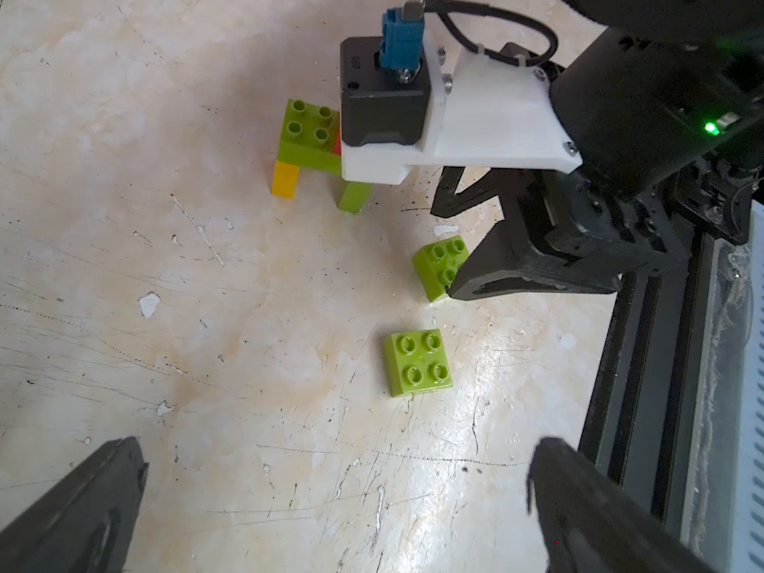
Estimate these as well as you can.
<question>With a tolerance of 4.7 centimeters, is the gripper pointed at the green brick seen at 418,365? Yes or no?</question>
<answer>No</answer>
<question>How much farther forward along the gripper's axis is the green brick seen at 418,365 than the fingertips? Tell me briefly.</question>
<answer>12.0 centimeters more.</answer>
